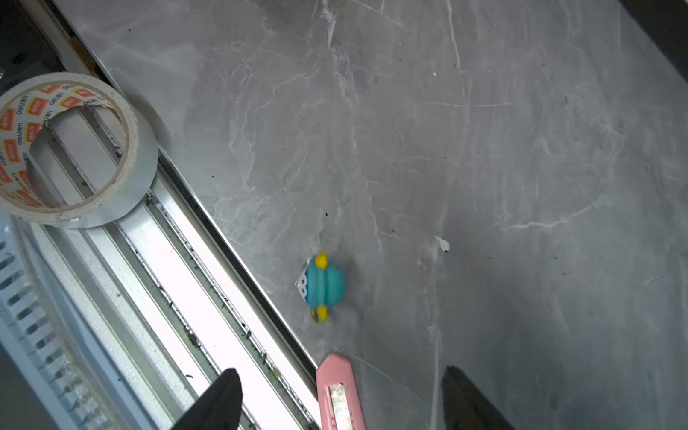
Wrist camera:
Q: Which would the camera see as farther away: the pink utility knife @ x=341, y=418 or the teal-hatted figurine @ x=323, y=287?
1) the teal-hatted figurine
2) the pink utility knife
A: 2
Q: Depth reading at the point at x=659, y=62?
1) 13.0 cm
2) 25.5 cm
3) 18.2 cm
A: 2
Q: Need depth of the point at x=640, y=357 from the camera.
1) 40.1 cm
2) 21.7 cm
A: 2
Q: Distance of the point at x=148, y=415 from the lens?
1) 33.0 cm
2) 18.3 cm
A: 2
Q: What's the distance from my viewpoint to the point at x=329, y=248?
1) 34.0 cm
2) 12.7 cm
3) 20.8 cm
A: 3
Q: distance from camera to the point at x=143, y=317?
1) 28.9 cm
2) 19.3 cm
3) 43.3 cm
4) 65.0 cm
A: 2
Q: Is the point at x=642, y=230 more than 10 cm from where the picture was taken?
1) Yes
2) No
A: 1
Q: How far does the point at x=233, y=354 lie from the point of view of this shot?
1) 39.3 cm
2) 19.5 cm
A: 2
